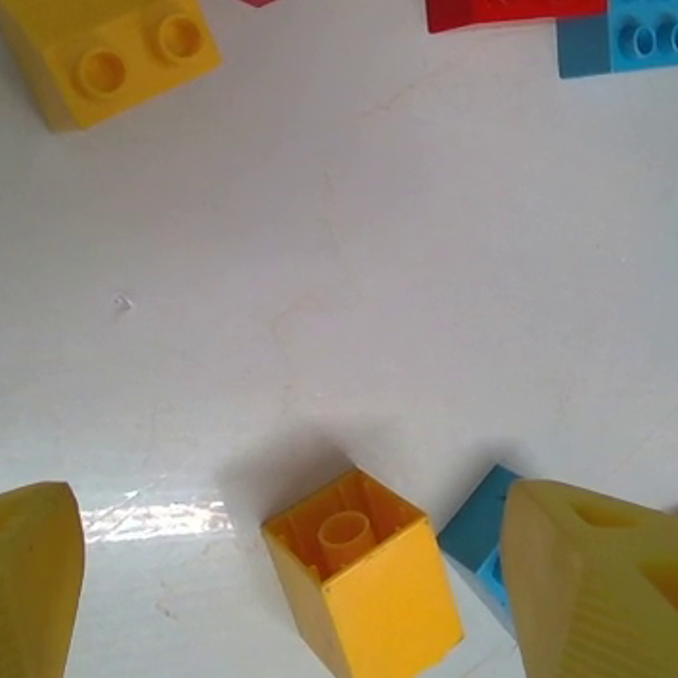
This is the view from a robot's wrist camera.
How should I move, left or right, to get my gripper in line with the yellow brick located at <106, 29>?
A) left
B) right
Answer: A) left
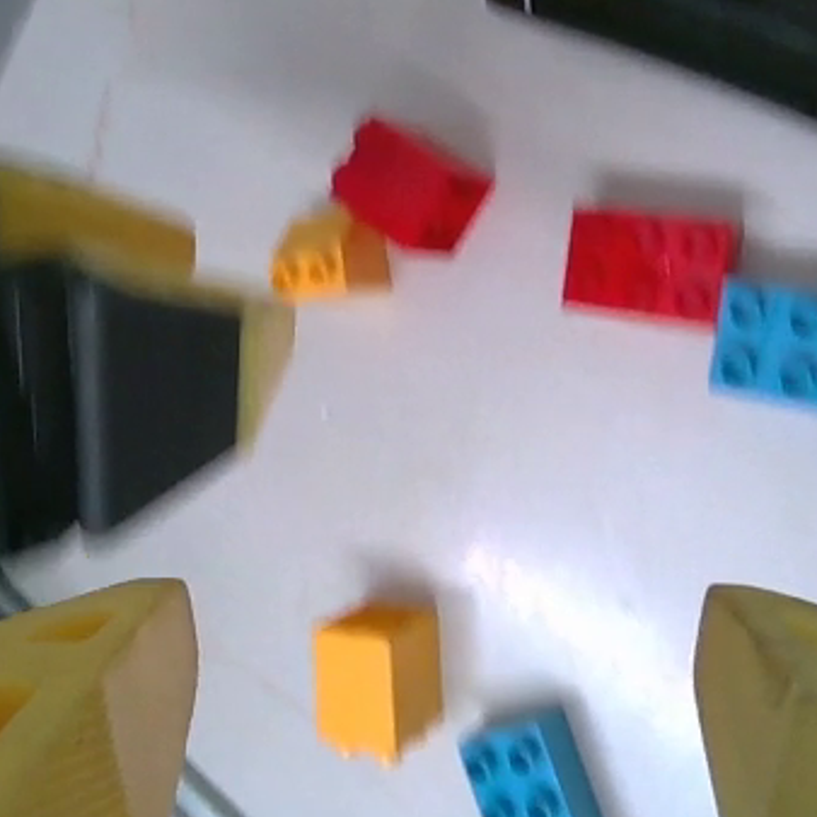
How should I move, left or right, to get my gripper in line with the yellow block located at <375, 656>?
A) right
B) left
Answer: B) left
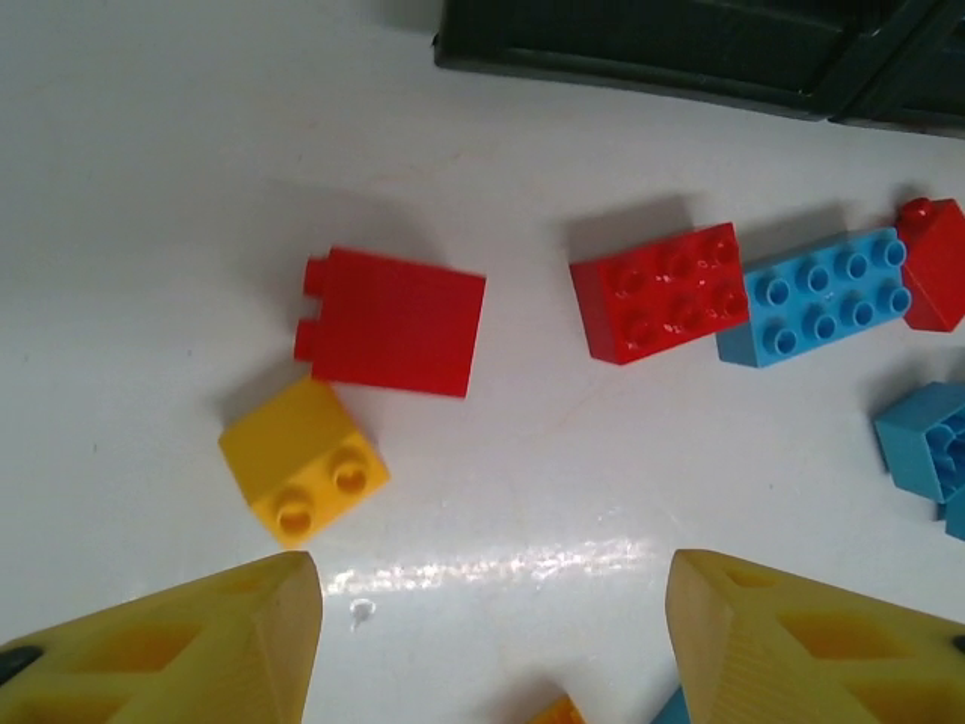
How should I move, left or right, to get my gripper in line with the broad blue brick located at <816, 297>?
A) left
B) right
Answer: B) right
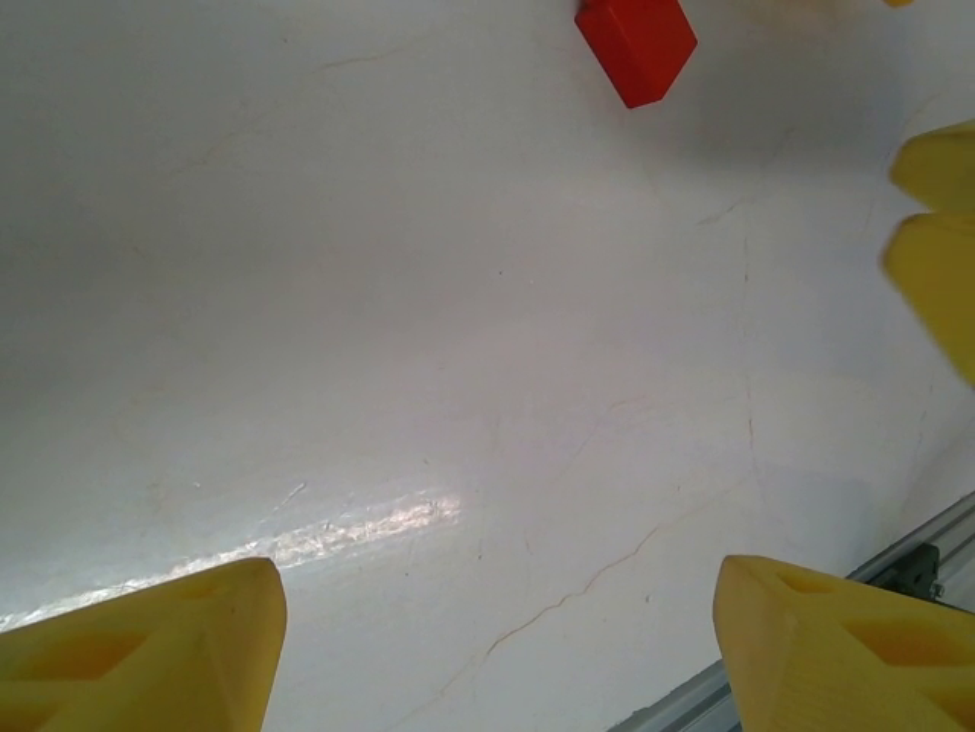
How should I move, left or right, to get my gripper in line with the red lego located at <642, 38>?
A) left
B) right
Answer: B) right
